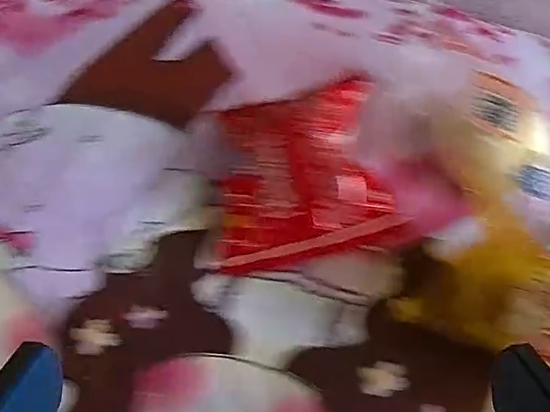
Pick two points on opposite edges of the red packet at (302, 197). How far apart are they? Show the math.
Real size ≈ 6.3 cm
Edge pixels: (276, 102), (319, 258)
Size in the image = √((319 - 276)² + (258 - 102)²) = 162 px
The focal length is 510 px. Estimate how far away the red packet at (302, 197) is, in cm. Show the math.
Depth = focal length · real size / size in the image = 510 · 6.3 / 162 = 19.8 cm
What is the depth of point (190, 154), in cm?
22.7
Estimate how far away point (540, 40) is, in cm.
31.2
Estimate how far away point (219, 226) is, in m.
0.21
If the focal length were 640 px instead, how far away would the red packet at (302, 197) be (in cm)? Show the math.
Depth = focal length · real size / size in the image = 640 · 6.3 / 162 = 24.9 cm
